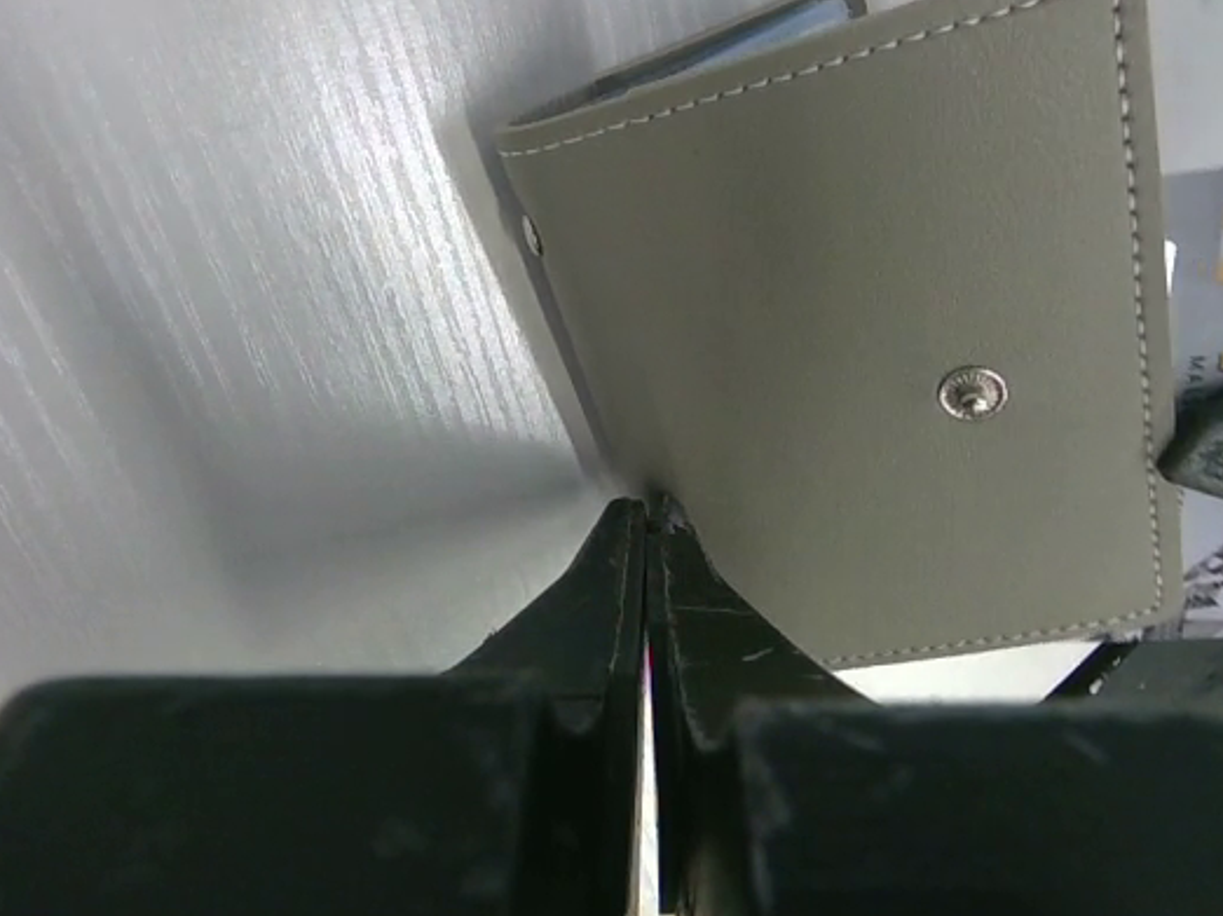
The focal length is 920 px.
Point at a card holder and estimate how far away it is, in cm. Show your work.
Location: (856, 272)
Endpoints: (593, 398), (1164, 276)
Span in pixels = √((1164 − 593)² + (398 − 276)²) = 584 px
Real span ≈ 7.9 cm
Distance = focal length × real span ÷ span in pixels = 920 × 7.9 ÷ 584 = 12.4 cm
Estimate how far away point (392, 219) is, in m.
0.124
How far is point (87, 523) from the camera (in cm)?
11.0
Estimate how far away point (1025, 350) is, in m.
0.121
